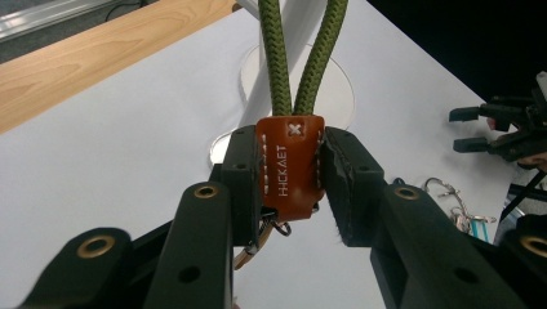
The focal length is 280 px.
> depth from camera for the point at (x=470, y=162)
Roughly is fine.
That's 45 cm.
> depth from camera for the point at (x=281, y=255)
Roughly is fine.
That's 29 cm.
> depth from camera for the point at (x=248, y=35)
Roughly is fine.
That's 41 cm.
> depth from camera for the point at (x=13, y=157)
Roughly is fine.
That's 25 cm.
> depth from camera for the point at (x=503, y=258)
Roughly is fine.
That's 6 cm.
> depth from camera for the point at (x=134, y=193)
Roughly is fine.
That's 27 cm.
